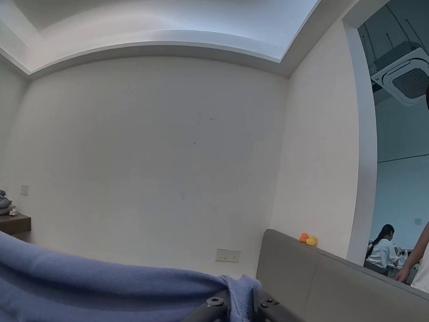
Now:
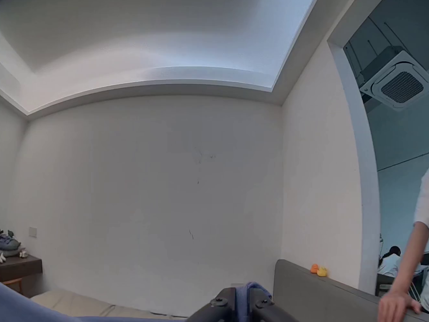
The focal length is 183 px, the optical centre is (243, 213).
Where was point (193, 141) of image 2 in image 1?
[193, 102]
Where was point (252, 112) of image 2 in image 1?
[257, 80]
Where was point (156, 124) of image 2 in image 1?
[157, 84]
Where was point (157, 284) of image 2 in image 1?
[143, 244]
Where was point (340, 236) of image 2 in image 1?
[333, 205]
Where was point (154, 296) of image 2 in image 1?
[139, 256]
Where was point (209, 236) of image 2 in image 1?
[199, 197]
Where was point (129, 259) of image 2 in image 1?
[117, 217]
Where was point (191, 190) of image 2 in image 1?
[186, 150]
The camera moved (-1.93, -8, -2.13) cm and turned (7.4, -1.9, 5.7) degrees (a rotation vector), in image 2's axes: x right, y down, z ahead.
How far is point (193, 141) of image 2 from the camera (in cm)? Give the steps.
Same point in image 1: (193, 102)
Lens distortion: too large to triangulate
Depth ≈ 135.4 cm
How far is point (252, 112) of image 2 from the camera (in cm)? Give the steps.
Same point in image 1: (257, 80)
Lens distortion: too large to triangulate
Depth ≈ 146.1 cm
